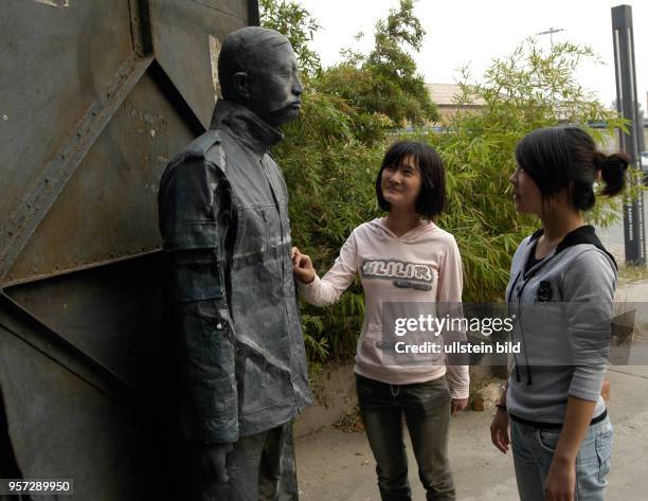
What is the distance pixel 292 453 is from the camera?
226cm

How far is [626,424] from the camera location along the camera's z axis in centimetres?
420

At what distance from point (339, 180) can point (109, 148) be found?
221 cm

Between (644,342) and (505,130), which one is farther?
(644,342)

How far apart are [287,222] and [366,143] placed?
337 centimetres

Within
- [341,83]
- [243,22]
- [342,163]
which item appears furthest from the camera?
[341,83]

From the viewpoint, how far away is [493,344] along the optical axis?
4348mm

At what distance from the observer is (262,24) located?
13.0 ft

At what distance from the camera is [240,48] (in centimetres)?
193

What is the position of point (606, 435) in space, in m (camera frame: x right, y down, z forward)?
(0.79, 0.52, 1.80)

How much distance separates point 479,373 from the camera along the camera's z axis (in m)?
5.04

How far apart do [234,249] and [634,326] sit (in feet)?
17.9

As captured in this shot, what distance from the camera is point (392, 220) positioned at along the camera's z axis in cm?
255

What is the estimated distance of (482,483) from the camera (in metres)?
3.47

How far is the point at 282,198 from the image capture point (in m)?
2.12

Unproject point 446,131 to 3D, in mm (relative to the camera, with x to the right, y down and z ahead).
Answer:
(968, -939, 5078)

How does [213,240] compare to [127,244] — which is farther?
[127,244]

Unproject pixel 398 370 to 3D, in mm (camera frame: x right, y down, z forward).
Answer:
(277, 444, 2383)

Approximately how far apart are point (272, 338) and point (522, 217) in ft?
10.5

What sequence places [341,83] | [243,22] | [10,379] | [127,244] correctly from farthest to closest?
[341,83] → [243,22] → [127,244] → [10,379]

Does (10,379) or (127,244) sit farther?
(127,244)

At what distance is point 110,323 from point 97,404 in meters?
0.25

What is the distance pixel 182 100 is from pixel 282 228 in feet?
2.47
